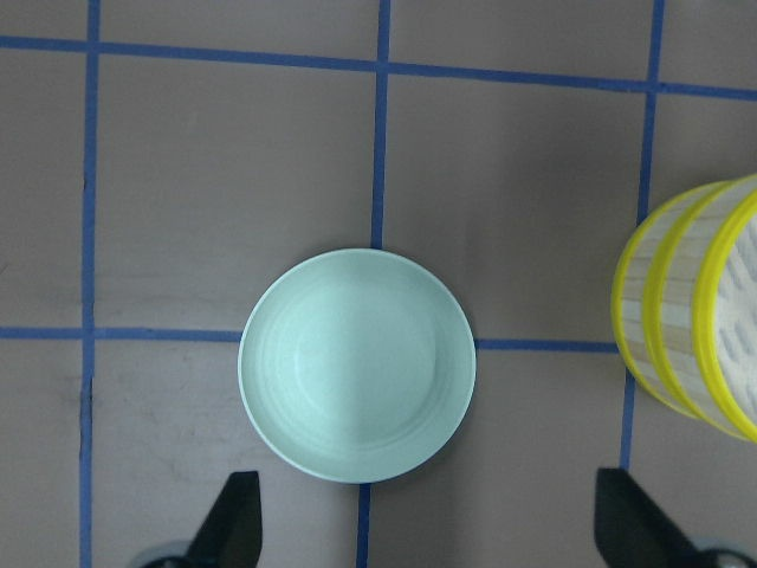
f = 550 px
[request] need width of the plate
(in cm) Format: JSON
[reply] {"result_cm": 20.1}
